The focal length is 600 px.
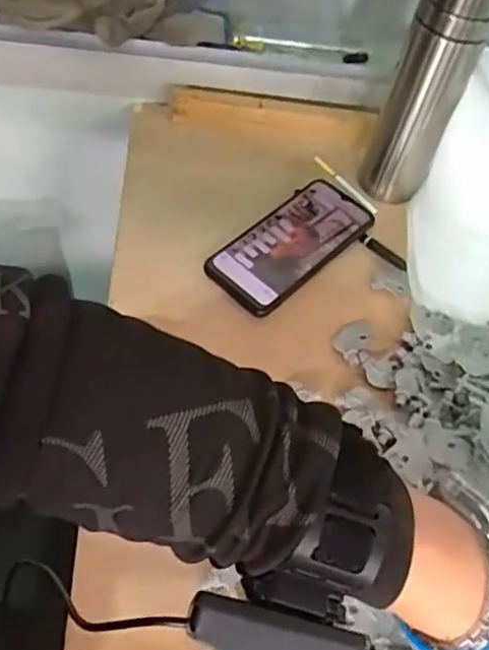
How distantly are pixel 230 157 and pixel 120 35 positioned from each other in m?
0.15

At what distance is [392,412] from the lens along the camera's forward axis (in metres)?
0.47

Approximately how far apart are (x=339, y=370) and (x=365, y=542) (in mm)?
273

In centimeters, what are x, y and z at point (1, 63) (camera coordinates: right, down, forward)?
(-23.7, -25.6, 59.0)

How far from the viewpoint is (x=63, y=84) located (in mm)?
623

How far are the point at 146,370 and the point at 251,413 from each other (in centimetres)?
4.3

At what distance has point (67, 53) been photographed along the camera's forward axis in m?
0.56

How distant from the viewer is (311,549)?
0.23 metres

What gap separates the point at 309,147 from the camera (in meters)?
0.64

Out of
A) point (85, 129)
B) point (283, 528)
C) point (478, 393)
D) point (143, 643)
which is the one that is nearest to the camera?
point (283, 528)

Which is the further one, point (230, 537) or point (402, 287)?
point (402, 287)

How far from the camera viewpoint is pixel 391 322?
0.53 metres

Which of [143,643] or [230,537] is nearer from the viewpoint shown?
[230,537]

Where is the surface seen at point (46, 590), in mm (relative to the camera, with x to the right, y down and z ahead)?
(-152, 205, 475)

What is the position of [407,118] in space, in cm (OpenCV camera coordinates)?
(16.0, -20.3, 57.3)

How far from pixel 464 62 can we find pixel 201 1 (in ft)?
0.84

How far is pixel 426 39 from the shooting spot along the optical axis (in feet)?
1.68

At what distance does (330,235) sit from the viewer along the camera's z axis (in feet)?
1.84

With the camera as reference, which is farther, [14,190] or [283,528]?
[14,190]

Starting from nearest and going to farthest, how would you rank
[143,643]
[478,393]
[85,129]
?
[143,643] → [478,393] → [85,129]

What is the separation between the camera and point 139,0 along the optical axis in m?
0.55

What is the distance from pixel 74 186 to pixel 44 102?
0.13 meters

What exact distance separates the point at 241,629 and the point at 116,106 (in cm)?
57.6
